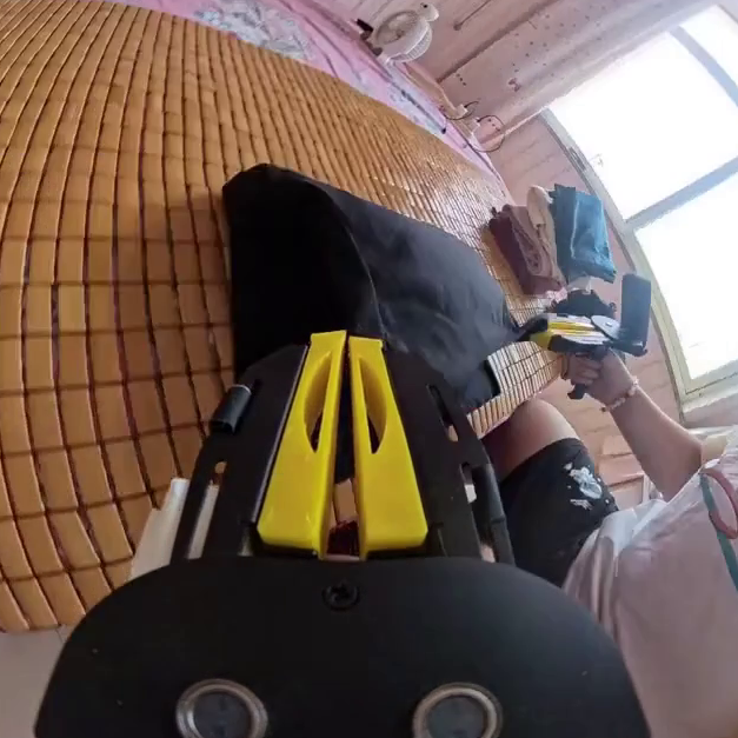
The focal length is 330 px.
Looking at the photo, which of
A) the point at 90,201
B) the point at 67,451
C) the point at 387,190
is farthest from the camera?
the point at 387,190

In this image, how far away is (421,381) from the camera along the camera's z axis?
0.100m

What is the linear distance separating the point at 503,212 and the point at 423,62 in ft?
5.508

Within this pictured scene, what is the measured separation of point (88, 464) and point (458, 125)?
1.651 m

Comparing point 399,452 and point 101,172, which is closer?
point 399,452

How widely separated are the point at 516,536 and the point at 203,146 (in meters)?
0.684

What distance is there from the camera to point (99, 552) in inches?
6.16

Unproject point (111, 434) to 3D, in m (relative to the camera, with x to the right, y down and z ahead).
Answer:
(-0.177, 0.050, 0.186)

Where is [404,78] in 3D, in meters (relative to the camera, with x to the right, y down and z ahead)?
(0.159, -1.171, 1.014)

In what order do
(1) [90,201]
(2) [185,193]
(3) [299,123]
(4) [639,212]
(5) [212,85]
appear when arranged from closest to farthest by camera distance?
(1) [90,201], (2) [185,193], (5) [212,85], (3) [299,123], (4) [639,212]

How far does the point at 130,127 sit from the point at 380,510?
1.399 ft

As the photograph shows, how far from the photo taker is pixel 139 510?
0.184 metres

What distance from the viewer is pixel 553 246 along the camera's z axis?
31.79 inches

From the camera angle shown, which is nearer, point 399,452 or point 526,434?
point 399,452

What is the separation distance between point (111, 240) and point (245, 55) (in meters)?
0.522

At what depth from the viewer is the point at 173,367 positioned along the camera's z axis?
0.753 ft

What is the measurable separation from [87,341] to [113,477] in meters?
0.099

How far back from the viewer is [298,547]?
0.203 feet

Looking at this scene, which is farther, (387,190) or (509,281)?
(509,281)

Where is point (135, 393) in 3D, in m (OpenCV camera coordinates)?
(-0.169, 0.022, 0.205)

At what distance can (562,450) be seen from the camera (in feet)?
1.784

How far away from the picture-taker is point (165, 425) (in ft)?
0.703

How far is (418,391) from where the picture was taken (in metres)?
0.097
